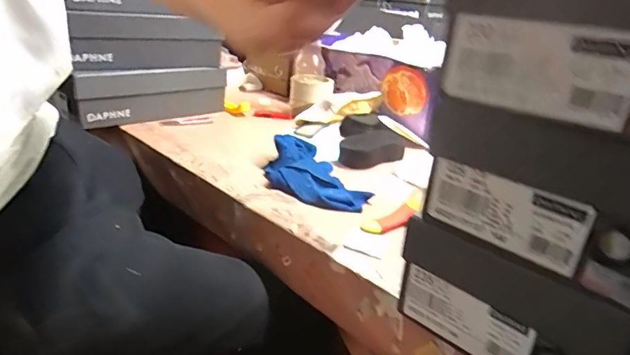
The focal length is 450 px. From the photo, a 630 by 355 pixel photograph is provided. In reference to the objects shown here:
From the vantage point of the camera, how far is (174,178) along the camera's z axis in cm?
67.5

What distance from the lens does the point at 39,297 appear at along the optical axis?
355 millimetres

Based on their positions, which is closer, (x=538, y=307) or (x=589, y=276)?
(x=589, y=276)

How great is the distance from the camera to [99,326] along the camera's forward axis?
1.242 ft

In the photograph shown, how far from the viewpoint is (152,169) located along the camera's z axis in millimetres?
724

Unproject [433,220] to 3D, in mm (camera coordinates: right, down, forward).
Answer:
(89, 33, 336)

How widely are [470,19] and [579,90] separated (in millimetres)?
75

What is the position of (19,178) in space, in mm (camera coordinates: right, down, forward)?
(-239, 1, 360)

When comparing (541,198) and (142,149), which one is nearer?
(541,198)

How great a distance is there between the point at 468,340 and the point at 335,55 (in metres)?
0.698

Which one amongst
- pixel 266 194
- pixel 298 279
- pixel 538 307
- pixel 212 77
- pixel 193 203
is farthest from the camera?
pixel 212 77

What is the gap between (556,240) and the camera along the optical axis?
275 mm

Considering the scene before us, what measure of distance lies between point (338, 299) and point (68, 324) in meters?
0.244

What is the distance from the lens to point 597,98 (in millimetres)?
237

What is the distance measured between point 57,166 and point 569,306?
440 mm

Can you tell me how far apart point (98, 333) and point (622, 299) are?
0.384m

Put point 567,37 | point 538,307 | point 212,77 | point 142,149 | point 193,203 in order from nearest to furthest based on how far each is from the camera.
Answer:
point 567,37
point 538,307
point 193,203
point 142,149
point 212,77

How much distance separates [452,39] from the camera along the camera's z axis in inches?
11.01

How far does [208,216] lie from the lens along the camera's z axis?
2.009 ft

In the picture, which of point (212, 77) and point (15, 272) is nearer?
point (15, 272)

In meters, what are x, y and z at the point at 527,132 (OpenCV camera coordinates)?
(0.138, -0.029, 0.290)

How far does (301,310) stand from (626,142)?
517 millimetres

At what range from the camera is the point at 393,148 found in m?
0.699
